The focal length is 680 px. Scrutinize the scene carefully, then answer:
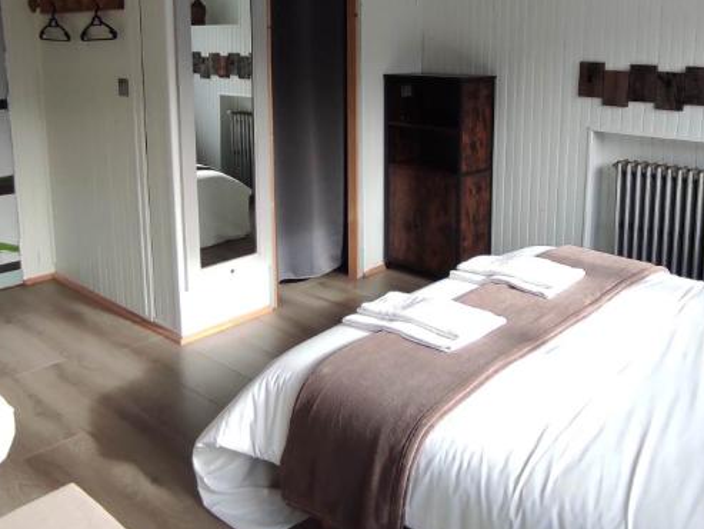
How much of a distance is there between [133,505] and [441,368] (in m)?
1.12

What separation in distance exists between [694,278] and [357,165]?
6.43 feet

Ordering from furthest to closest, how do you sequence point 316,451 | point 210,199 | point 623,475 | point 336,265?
point 336,265 > point 210,199 > point 316,451 > point 623,475

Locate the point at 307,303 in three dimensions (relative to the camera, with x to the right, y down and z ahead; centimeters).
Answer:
(-23, 19, 390)

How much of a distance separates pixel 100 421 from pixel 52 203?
1822mm

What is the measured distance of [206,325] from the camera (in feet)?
11.6

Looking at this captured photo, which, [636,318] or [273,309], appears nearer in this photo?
[636,318]

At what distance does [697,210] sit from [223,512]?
2486mm

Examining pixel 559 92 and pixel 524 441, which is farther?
pixel 559 92

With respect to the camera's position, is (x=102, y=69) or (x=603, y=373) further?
(x=102, y=69)

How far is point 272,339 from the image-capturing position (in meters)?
3.48

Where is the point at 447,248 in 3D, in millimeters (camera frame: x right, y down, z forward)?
(580, -113, 4057)

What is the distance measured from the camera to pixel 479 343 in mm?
2007

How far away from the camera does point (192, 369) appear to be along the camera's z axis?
3.20m

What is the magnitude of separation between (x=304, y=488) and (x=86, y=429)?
4.03 feet

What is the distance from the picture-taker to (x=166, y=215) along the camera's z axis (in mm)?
3316

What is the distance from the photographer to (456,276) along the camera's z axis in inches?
103

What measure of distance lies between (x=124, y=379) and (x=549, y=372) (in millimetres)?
1949

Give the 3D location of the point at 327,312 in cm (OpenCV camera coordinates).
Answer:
(-11, 23, 378)

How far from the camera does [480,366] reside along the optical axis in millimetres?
1866

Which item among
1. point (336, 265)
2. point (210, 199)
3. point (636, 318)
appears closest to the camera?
point (636, 318)

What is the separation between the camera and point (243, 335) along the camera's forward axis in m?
3.54

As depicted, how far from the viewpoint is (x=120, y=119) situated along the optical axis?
11.1 feet
